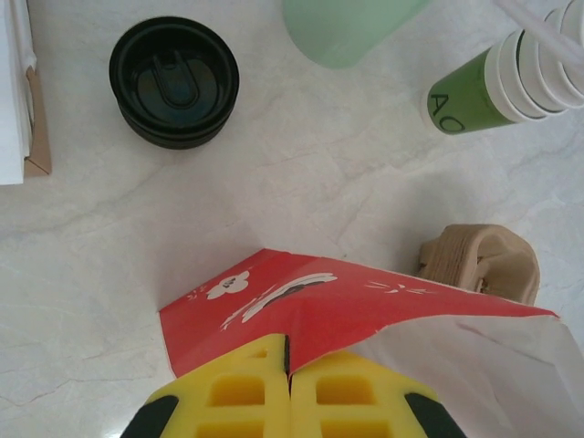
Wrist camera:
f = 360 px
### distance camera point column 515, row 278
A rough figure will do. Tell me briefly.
37 cm from the camera.

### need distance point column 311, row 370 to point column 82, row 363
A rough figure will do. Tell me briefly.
The distance is about 28 cm.

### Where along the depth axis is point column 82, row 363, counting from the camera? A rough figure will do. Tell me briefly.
The depth is 28 cm.

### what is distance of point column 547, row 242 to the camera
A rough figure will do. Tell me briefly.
50 cm from the camera.

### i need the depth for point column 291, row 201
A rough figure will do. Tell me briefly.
Looks like 35 cm.

